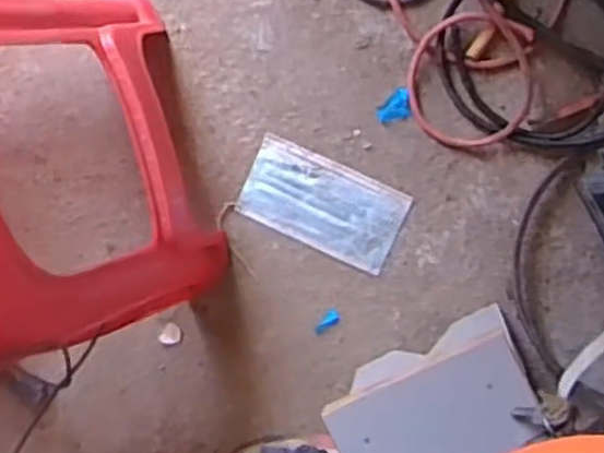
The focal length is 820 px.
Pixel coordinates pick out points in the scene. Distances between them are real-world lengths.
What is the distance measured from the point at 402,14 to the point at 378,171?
0.169 metres

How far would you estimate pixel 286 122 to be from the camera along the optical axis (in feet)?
2.912

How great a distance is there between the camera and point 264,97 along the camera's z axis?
890mm

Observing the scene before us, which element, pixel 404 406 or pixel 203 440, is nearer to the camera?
pixel 404 406

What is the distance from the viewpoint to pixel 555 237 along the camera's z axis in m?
0.868

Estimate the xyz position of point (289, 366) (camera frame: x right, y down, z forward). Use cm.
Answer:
(-1.3, 15.8, 93.4)

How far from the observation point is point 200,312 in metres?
0.931

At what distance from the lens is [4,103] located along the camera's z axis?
0.933 m

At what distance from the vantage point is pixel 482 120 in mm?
854

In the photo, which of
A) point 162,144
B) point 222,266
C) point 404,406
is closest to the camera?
point 404,406

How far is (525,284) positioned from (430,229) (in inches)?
4.57

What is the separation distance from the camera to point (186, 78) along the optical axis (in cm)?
90.2

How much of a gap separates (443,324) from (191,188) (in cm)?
31.8

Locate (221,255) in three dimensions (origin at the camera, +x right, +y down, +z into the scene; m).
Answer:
(-0.090, 0.033, 0.912)

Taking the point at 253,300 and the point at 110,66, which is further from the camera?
the point at 253,300

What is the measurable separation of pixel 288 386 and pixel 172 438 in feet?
0.508

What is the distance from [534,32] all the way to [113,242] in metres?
0.516

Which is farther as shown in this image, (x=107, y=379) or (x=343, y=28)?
(x=107, y=379)

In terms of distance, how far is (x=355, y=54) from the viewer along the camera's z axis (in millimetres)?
870

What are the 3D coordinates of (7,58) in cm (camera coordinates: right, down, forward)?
(-33.3, -19.0, 93.1)

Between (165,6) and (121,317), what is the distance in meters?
0.343

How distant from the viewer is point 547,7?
32.66 inches

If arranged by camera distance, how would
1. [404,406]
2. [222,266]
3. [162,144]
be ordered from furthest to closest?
1. [222,266]
2. [162,144]
3. [404,406]
